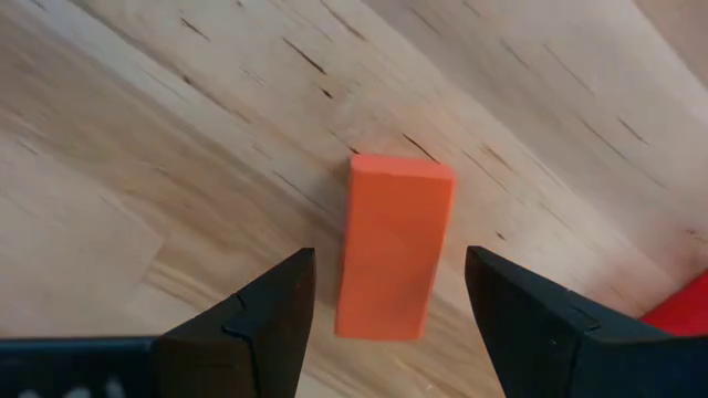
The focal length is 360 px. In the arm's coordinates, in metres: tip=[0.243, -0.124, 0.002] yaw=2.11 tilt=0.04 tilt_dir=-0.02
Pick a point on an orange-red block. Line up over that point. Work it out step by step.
Orange-red block: pixel (393, 245)
Spot straight below the gripper: (394, 260)
Error right in the image ≈ -0.001 m
Error up in the image ≈ 0.006 m
Image right, in the arm's axes = (cos(yaw), sin(yaw)) = (cos(2.11), sin(2.11)) = (-0.513, 0.858)
Image up, in the arm's axes = (-sin(yaw), cos(yaw)) = (-0.858, -0.513)
Move = error right × image right + error up × image up = -0.001 × (-0.513, 0.858) + 0.006 × (-0.858, -0.513) = (-0.005, -0.004) m
Target = tip + move = (0.243, -0.124) + (-0.005, -0.004) = (0.238, -0.128) m
Length of the move = √((-0.005)² + (-0.004)²) = 0.006 m
Lined up before moving (within 0.02 m)? 0.006 < 0.02, so yes
